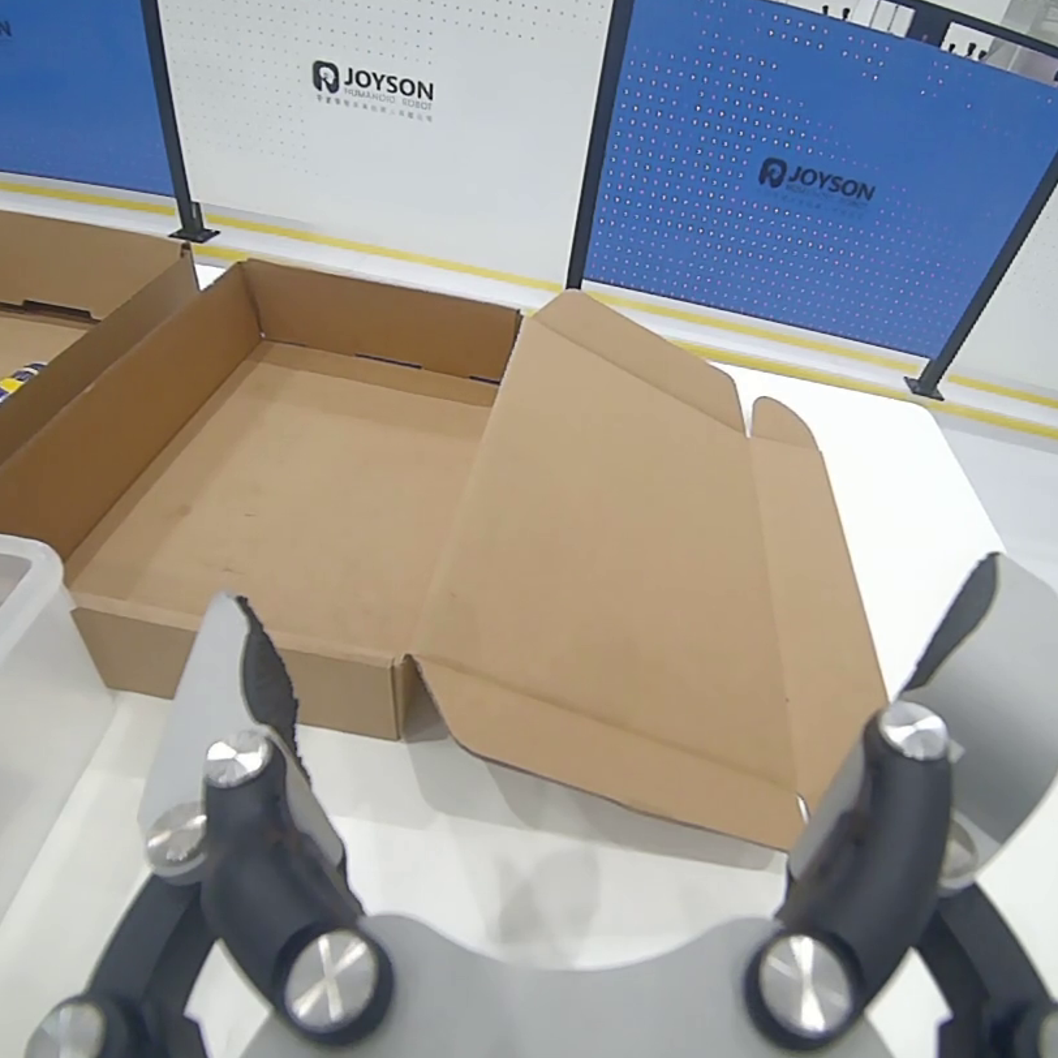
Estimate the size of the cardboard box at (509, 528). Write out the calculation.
True span ≈ 48.1 cm
Edge pixels: (52, 418), (863, 614)
Span in pixels = √((863 - 52)² + (614 - 418)²) = 834 px
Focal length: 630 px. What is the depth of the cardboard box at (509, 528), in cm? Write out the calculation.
Depth = focal length · true span / span in pixels = 630 · 48.1 / 834 = 36.3 cm
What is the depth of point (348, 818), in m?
0.269
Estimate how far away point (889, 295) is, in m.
2.250
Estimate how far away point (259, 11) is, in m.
1.823
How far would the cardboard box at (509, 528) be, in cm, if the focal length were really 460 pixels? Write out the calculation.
Depth = focal length · true span / span in pixels = 460 · 48.1 / 834 = 26.5 cm
